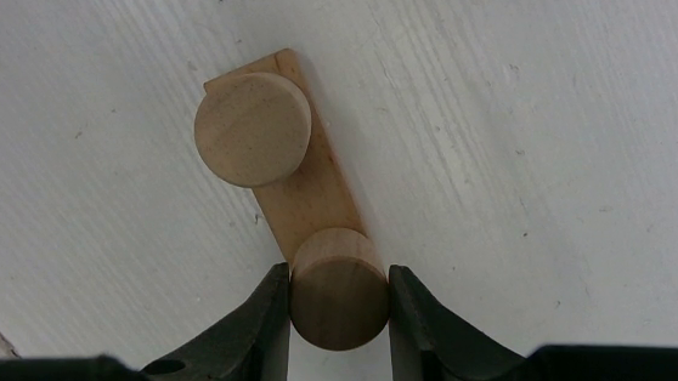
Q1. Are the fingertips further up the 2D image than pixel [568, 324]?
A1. Yes.

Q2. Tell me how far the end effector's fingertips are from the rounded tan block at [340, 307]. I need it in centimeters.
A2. It measures 2.0 centimeters.

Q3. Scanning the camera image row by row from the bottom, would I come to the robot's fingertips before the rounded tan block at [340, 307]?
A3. No.

